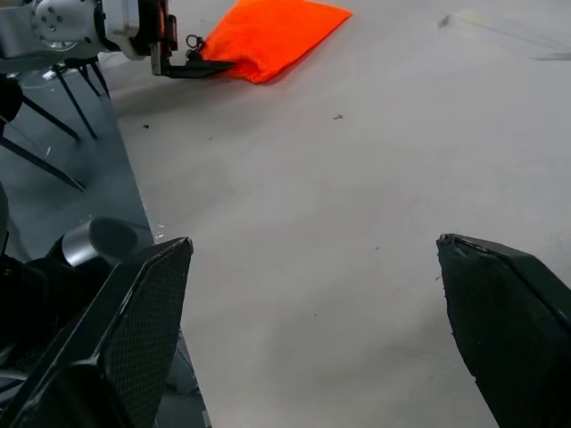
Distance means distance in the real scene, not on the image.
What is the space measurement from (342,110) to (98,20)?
0.26 m

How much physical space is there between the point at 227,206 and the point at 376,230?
4.17 inches

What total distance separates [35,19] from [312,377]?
41.5 centimetres

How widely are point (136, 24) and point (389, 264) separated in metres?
0.32

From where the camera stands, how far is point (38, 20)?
0.34 meters

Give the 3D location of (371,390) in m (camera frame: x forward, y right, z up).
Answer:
(0.145, 0.037, -0.073)

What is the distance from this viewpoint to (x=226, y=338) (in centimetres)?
18.4

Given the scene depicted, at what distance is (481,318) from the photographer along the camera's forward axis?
3.03 inches

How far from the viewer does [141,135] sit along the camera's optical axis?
1.125 ft

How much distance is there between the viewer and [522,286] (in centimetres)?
6.6

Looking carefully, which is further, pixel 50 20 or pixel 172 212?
pixel 50 20

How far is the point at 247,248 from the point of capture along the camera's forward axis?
0.22 m

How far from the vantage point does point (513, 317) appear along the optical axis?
68 millimetres

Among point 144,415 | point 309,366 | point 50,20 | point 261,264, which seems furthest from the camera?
point 50,20

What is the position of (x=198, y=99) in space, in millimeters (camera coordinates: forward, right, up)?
(367, -87, 120)

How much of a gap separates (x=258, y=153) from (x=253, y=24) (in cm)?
22.0

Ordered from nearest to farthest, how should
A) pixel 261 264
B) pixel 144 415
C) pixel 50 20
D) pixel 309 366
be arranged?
1. pixel 144 415
2. pixel 309 366
3. pixel 261 264
4. pixel 50 20

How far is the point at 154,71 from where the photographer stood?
0.37m

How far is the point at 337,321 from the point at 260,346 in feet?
0.13

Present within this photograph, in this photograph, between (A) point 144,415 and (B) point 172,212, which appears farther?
(B) point 172,212

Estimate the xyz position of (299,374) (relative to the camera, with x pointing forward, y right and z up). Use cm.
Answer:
(16.2, 0.8, -7.4)

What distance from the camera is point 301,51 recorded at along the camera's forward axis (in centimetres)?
38.1
